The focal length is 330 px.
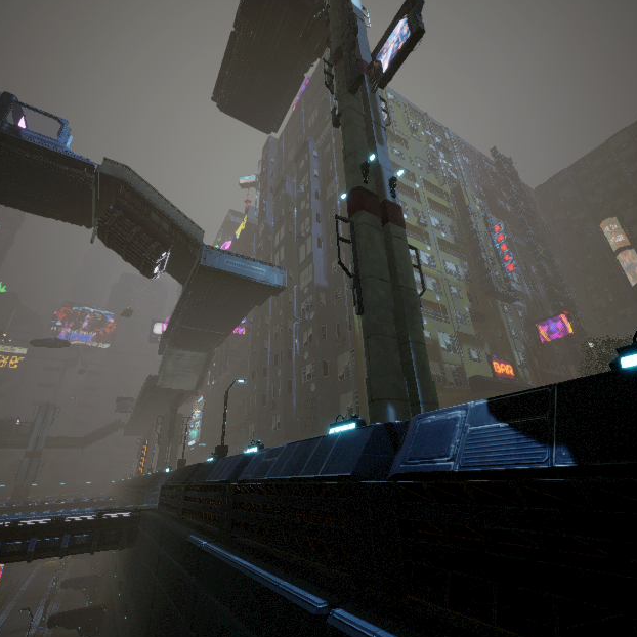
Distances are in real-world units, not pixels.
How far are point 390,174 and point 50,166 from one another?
62.0 ft

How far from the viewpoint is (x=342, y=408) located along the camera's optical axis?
23698mm

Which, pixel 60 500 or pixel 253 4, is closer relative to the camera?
pixel 253 4

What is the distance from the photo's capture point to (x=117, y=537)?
18.2 meters

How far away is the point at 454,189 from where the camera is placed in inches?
1659

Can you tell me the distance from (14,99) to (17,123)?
2.51 meters

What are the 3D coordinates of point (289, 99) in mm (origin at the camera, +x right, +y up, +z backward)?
(-2462, 18345, -27399)

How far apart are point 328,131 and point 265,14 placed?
13.8 metres

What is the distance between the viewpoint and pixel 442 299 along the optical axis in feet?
104

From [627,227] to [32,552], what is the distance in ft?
245

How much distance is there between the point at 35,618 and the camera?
38.4m

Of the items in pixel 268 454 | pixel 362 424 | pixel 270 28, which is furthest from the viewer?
pixel 270 28

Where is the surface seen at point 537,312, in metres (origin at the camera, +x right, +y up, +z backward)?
(28.13, 0.69, -41.93)

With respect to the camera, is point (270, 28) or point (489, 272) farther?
point (489, 272)

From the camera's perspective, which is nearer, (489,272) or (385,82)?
(385,82)

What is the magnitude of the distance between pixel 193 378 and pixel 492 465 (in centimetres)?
4011

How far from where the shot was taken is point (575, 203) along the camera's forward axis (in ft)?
183

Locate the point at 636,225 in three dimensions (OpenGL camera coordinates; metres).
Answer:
(48.25, 14.03, -49.20)

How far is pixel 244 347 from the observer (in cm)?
4745

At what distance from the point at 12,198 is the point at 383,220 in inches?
894

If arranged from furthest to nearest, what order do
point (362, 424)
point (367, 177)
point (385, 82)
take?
point (385, 82) → point (367, 177) → point (362, 424)

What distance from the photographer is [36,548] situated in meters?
16.7

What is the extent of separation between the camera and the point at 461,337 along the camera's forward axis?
32.5 m
